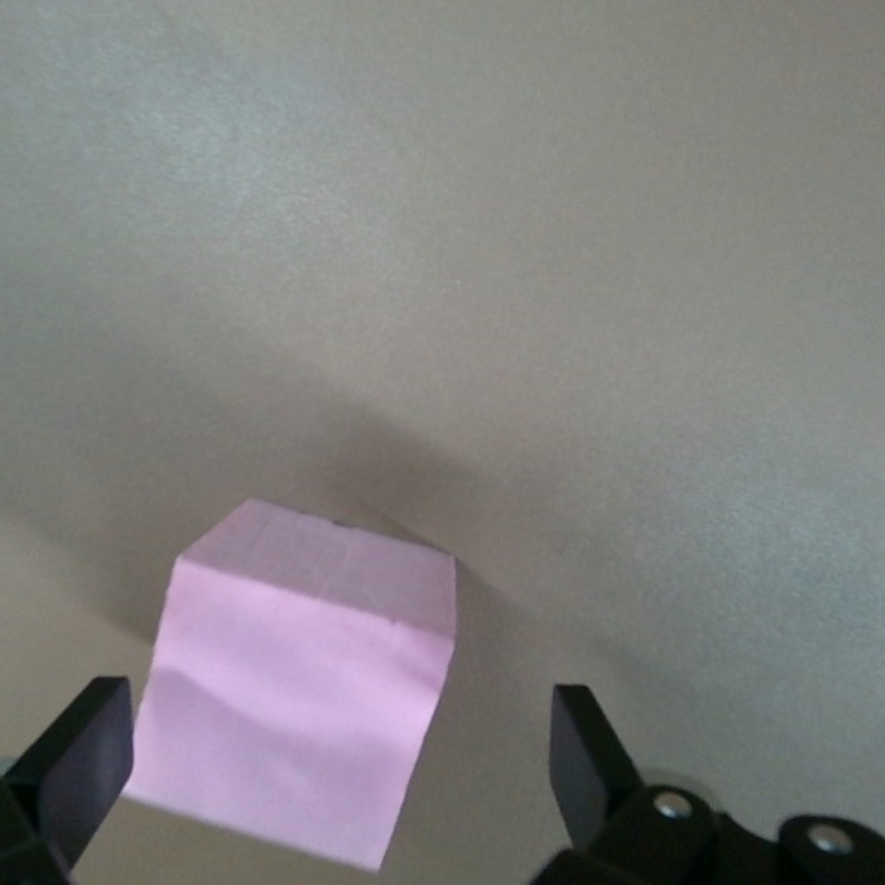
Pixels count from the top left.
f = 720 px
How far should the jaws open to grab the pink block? 6.2cm
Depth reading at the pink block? About 15.3cm from the camera.
